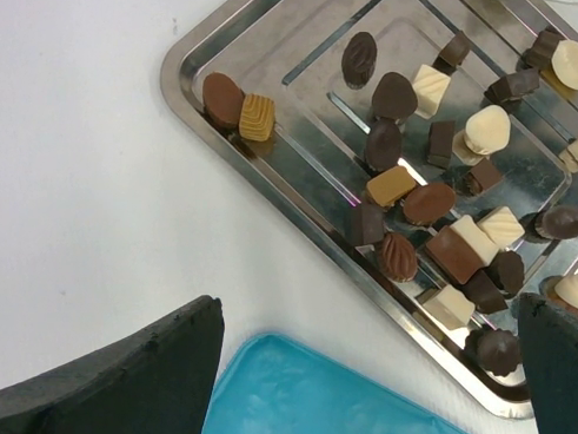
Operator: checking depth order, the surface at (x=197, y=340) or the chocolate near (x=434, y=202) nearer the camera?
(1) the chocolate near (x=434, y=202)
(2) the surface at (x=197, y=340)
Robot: (2) the surface at (x=197, y=340)
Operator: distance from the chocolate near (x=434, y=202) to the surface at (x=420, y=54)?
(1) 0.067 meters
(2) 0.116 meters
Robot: (2) 0.116 meters
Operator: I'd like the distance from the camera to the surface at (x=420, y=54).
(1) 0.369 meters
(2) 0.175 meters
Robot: (1) 0.369 meters
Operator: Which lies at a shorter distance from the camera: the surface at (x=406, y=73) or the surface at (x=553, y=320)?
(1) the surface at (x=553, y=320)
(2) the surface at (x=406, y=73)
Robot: (1) the surface at (x=553, y=320)
